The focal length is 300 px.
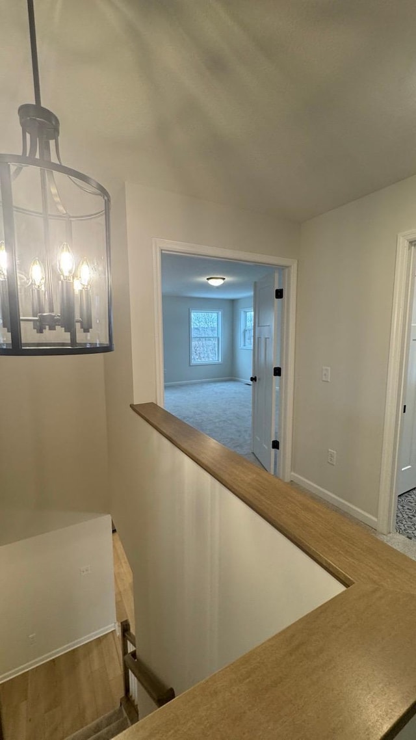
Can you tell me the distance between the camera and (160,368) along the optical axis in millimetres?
2207

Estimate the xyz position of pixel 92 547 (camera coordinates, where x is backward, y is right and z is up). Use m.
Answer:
(-3.96, -1.51, -2.33)

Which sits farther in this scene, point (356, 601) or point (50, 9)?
point (50, 9)

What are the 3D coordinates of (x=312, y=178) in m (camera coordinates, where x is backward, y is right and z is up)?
(-1.91, 0.66, 1.21)

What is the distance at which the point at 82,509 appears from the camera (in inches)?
122

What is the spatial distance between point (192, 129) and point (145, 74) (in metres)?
0.34

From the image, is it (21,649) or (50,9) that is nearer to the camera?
(50,9)

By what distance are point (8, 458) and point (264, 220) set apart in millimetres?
3005

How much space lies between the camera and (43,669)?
3.72 meters

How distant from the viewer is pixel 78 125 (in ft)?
4.67

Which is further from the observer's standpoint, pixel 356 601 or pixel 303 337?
pixel 303 337

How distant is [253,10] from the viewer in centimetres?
92

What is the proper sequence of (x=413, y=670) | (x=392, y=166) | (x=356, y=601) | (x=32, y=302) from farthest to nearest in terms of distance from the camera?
1. (x=392, y=166)
2. (x=32, y=302)
3. (x=356, y=601)
4. (x=413, y=670)

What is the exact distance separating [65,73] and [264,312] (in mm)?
2444

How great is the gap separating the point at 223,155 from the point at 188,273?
10.4 ft

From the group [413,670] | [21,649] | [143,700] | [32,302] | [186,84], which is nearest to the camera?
[413,670]

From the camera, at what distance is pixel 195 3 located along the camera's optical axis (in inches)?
35.5

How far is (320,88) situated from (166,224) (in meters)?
1.18

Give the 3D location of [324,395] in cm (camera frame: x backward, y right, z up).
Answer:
(-257, 98, -22)

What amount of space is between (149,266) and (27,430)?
6.05 feet

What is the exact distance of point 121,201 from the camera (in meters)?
2.04

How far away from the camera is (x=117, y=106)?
1312 mm

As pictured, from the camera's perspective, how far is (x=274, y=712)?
17.3 inches
